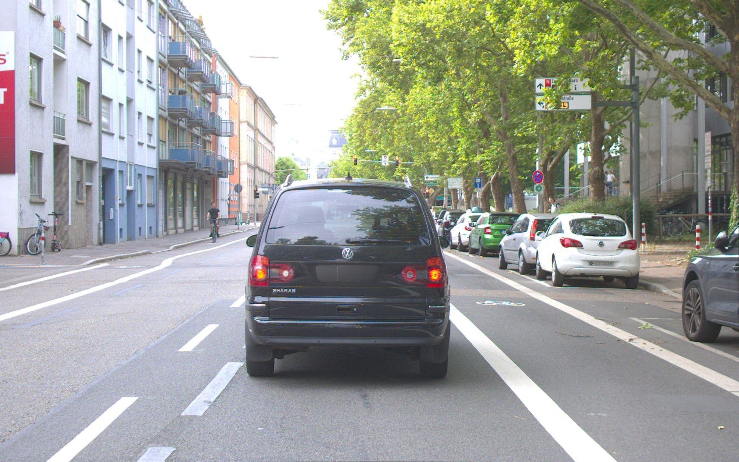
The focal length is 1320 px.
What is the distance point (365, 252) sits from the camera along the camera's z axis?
1038 cm

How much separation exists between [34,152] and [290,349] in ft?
96.1

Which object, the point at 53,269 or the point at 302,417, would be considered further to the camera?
the point at 53,269

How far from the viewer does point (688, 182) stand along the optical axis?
71.7m

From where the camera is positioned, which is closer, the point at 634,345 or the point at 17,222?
the point at 634,345

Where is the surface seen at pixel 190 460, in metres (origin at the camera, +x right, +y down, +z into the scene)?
(-1.06, 1.39, 7.87)

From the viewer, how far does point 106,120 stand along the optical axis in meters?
48.3

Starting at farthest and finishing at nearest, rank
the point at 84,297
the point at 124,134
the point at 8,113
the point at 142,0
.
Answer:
the point at 142,0 > the point at 124,134 > the point at 8,113 > the point at 84,297

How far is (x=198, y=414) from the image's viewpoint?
946 centimetres

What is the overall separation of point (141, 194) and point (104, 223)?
886 centimetres

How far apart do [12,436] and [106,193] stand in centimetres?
4174

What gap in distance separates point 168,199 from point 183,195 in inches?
350

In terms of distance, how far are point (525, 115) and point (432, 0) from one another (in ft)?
48.0

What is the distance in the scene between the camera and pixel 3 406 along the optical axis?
9832 millimetres

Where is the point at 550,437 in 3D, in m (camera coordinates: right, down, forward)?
(1.21, 1.38, 8.69)

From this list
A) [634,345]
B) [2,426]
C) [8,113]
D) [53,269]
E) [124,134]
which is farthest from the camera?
[124,134]

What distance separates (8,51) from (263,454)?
31.5 m

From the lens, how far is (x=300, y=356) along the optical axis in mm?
10462

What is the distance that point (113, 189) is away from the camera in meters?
49.7

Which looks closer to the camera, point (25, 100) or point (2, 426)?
point (2, 426)

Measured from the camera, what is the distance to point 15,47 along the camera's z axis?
37465 mm

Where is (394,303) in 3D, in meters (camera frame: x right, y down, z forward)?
(0.21, 0.60, 10.31)

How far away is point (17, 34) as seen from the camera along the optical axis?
123 ft
